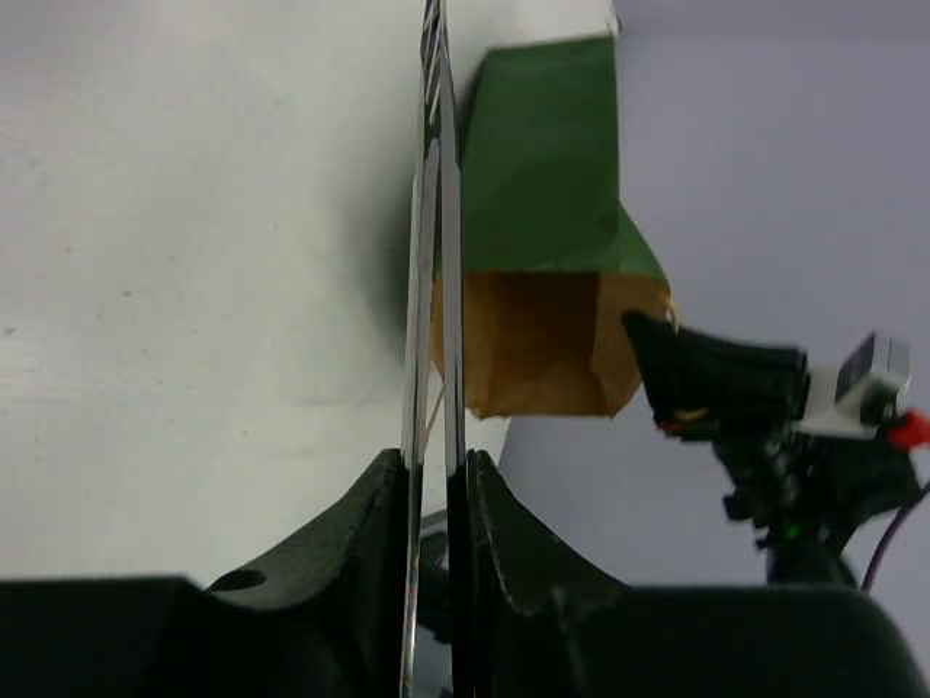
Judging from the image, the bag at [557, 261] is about 30.4 cm long.
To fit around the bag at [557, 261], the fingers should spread 11.5 cm.
